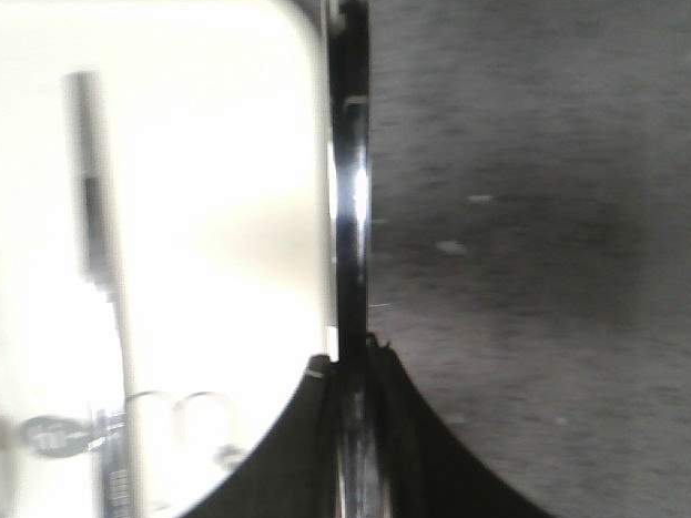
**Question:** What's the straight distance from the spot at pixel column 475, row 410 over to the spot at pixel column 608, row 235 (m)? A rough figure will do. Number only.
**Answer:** 0.09

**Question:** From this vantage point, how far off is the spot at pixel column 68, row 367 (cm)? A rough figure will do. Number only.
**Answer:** 22

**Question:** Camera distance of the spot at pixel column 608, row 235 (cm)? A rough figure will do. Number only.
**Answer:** 21

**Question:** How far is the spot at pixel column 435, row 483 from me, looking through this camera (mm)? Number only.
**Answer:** 69

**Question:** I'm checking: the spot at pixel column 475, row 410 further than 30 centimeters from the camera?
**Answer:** nope

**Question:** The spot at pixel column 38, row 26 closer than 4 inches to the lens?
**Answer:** nope

